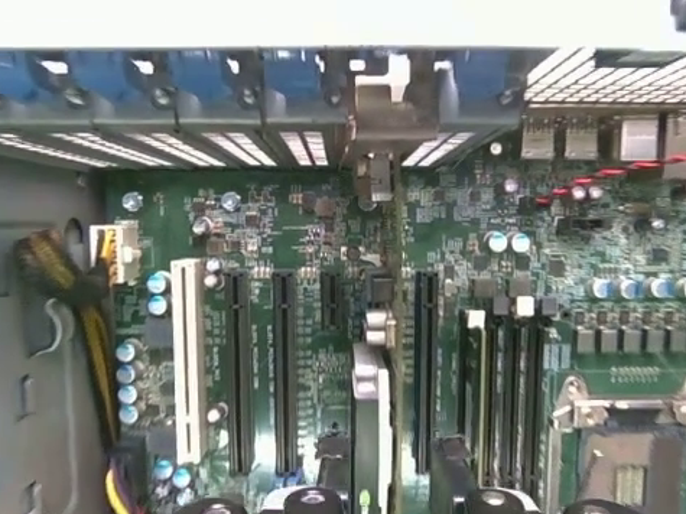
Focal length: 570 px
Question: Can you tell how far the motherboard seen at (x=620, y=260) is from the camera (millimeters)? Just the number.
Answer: 247

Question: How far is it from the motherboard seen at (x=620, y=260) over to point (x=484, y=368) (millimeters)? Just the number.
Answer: 78

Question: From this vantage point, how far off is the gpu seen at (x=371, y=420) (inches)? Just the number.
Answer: 6.8

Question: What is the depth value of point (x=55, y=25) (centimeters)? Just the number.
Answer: 9.5

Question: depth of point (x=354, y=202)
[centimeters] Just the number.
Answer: 24.6

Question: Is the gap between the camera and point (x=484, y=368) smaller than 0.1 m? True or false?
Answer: False.

